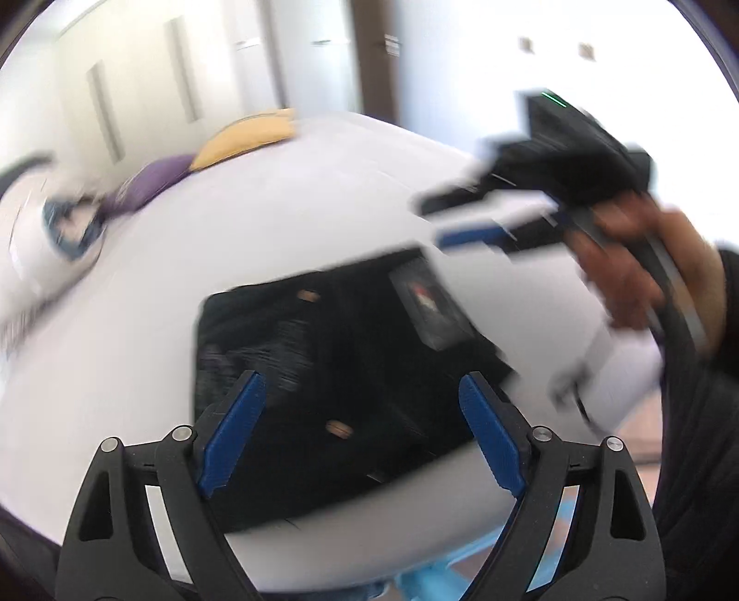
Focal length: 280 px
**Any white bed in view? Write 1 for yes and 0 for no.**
1

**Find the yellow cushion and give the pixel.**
(249, 139)

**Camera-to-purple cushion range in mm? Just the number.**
802

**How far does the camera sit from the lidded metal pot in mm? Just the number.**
Not found

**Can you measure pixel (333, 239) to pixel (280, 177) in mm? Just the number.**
407

